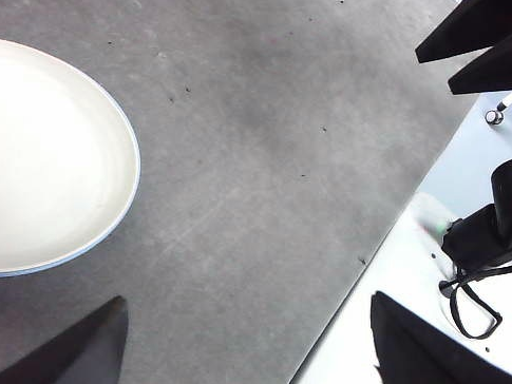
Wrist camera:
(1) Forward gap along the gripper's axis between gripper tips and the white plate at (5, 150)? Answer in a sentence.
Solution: For the fingertips to be even with the white plate at (5, 150), the arm must advance 24.2 centimeters.
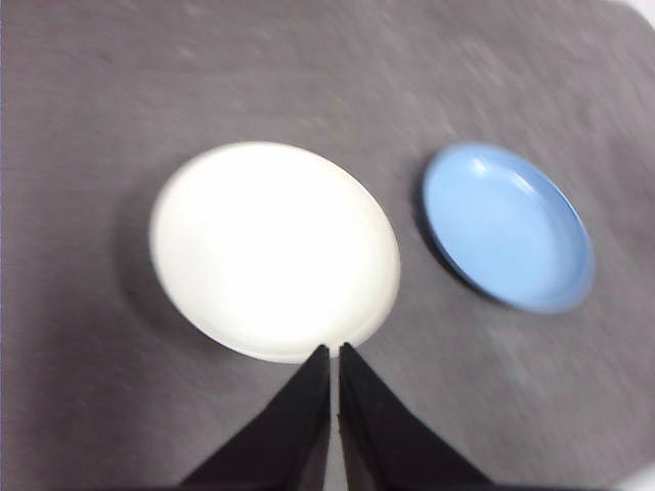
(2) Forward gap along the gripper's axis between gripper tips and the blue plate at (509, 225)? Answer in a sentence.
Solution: For the fingertips to be even with the blue plate at (509, 225), the arm must advance 38.4 centimeters.
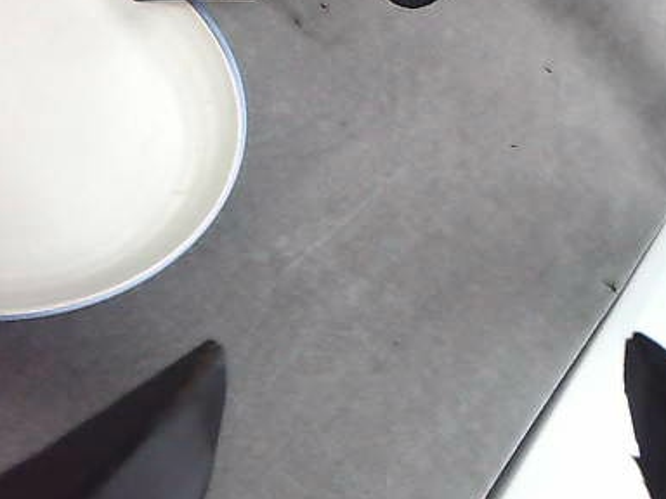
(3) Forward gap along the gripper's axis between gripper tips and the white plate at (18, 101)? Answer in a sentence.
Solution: For the fingertips to be even with the white plate at (18, 101), the arm must advance 23.0 centimeters.
